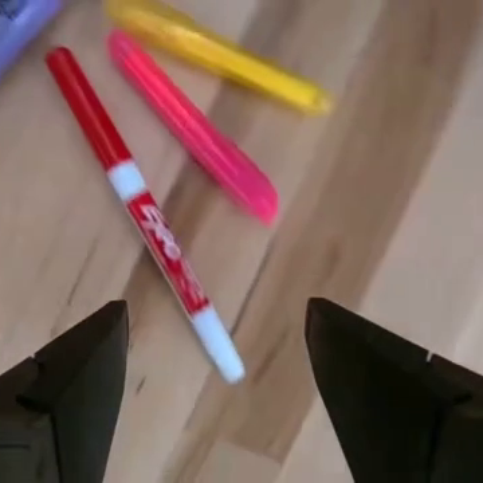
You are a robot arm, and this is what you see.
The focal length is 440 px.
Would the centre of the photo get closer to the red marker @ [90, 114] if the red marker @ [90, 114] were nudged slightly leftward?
No
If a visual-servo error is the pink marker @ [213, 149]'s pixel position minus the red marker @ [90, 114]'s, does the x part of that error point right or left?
Right
